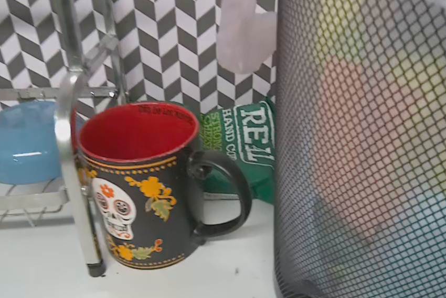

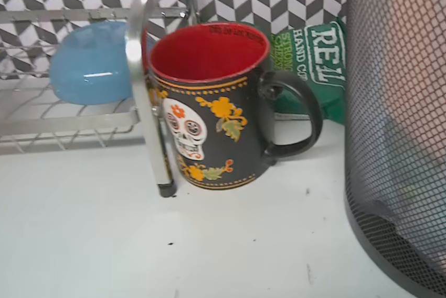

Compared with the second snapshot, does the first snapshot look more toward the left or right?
right

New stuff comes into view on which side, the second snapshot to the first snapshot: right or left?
right

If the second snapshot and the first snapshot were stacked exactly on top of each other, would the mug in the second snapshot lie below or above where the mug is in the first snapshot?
above

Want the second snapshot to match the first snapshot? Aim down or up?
up

